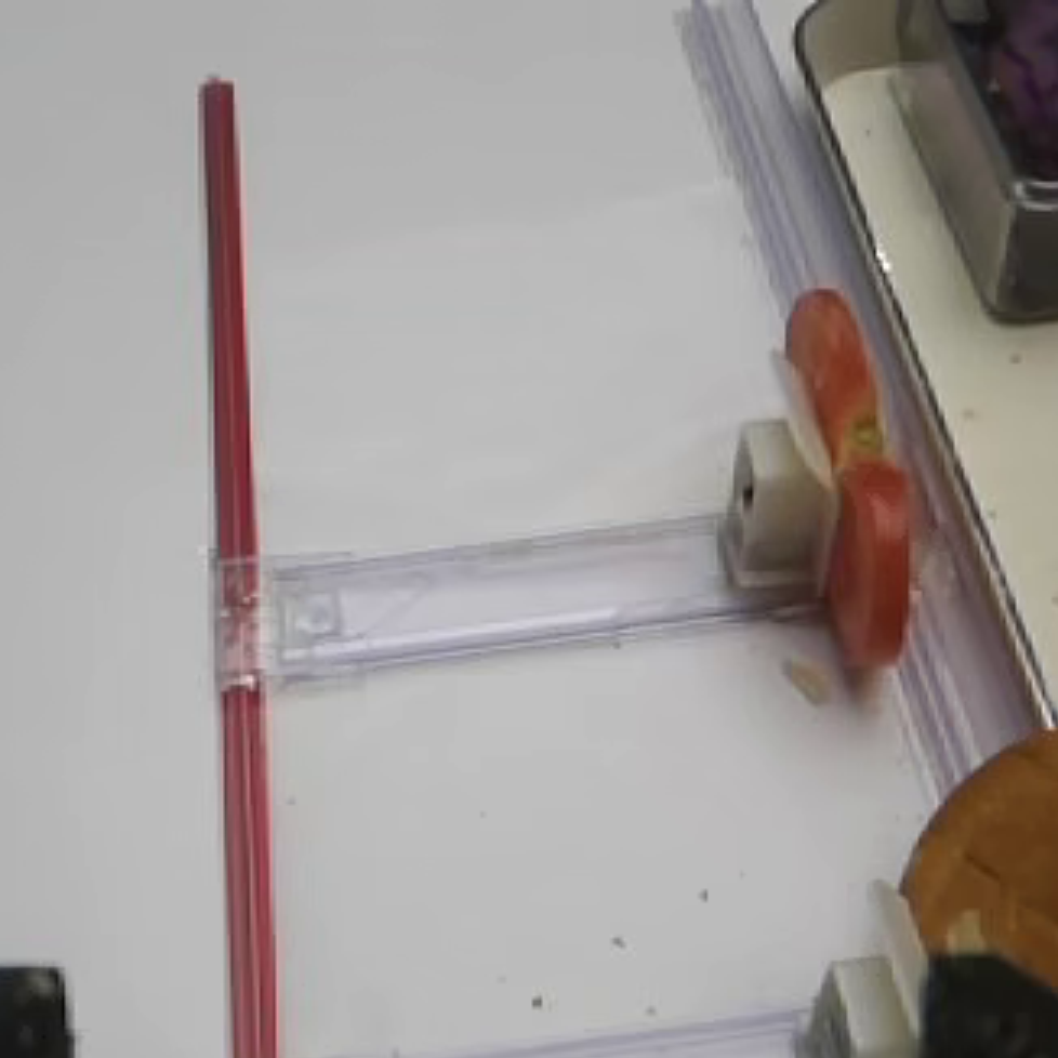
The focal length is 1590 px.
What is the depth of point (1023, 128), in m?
0.463
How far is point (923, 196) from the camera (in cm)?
48.3
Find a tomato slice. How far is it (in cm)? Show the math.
Pixel: (874, 537)
Edge pixels: (865, 670), (872, 462)
Size in pixels = √((872 − 865)² + (670 − 462)²) = 208 px
Actual size ≈ 4.6 cm
Distance = focal length × actual size ÷ size in pixels = 1590 × 4.6 ÷ 208 = 35.2 cm
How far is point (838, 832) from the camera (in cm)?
36.7
